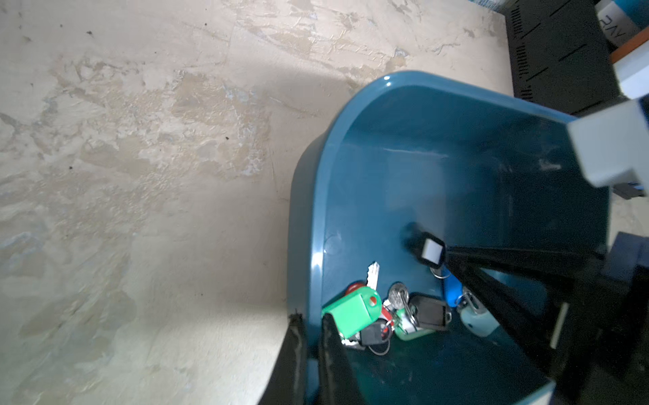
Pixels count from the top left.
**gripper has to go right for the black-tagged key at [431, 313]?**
yes

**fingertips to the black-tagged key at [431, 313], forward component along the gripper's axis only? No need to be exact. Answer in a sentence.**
The axial distance from the jaws to the black-tagged key at [431, 313] is 2 in.

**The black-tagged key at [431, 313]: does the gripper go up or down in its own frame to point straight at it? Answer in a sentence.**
For pointing at the black-tagged key at [431, 313], the required vertical shift in the gripper's frame is down.

